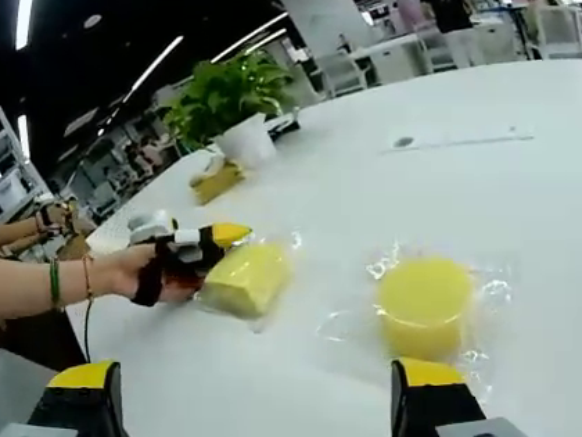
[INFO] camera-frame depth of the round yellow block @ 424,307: 7 in
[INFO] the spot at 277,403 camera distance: 8 in
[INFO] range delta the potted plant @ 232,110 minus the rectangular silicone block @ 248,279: 16 in
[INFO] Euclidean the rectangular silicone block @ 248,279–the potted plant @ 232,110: 21 in
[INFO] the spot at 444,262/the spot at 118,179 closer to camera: The spot at 444,262
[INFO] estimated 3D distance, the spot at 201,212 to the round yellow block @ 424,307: 24 in
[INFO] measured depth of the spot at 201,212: 27 in
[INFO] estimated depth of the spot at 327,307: 11 in
